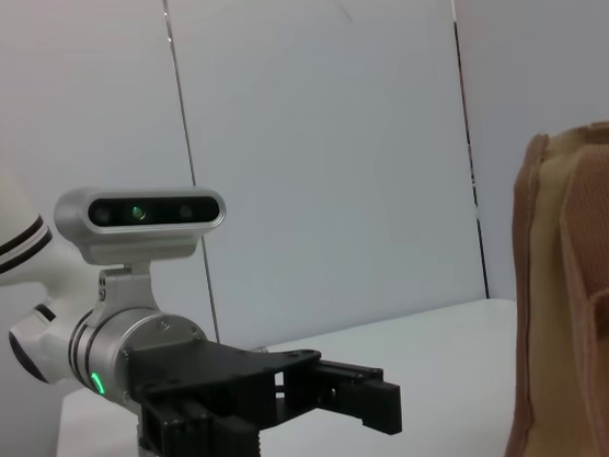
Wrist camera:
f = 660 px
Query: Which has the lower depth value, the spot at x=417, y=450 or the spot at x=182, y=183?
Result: The spot at x=417, y=450
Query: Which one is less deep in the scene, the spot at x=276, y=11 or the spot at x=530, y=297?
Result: The spot at x=530, y=297
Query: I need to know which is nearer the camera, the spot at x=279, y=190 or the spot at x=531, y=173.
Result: The spot at x=531, y=173
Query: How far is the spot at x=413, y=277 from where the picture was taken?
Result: Roughly 36.4 inches
